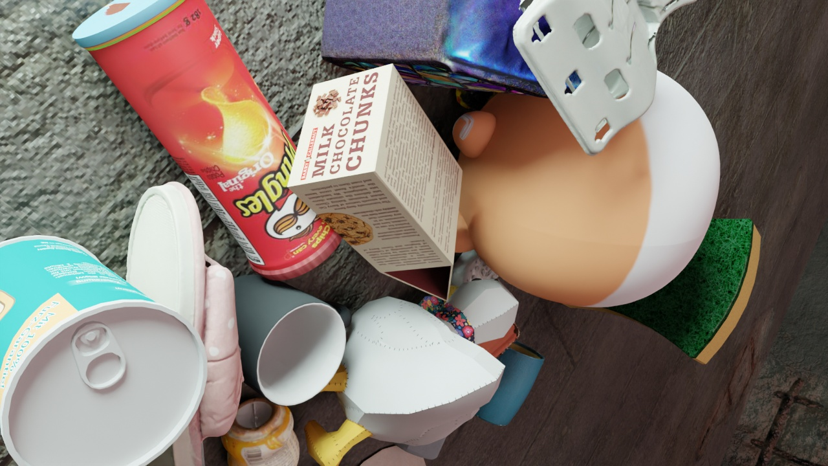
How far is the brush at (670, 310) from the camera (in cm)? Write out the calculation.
Opposite edges: (617, 314), (750, 219)
Real size parallel to the image plane ≈ 23.7 cm
Size in the image = √((750 − 617)² + (314 − 219)²) = 163 px
Focal length ≈ 590 px
Depth = focal length × real size / size in the image = 590 × 23.7 / 163 = 85.8 cm
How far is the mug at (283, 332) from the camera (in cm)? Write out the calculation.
Opposite edges: (281, 283), (281, 405)
Real size parallel to the image plane ≈ 10.3 cm
Size in the image = 405 − 283 = 122 px
Depth = focal length × real size / size in the image = 590 × 10.3 / 122 = 49.8 cm
